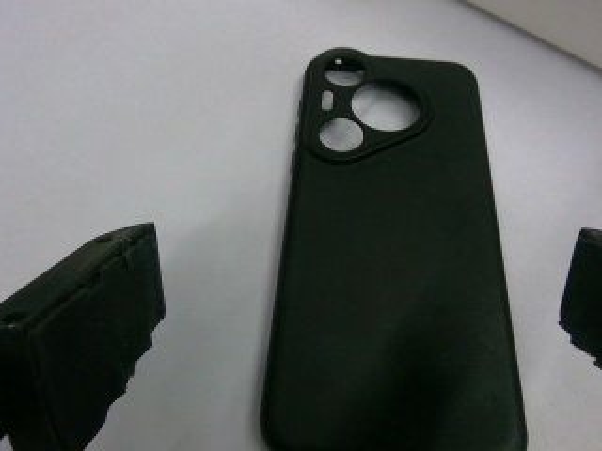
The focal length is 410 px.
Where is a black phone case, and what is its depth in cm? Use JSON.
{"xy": [392, 371], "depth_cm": 12.3}
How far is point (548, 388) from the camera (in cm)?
13.1
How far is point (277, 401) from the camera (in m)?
0.12
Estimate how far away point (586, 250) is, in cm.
8.2
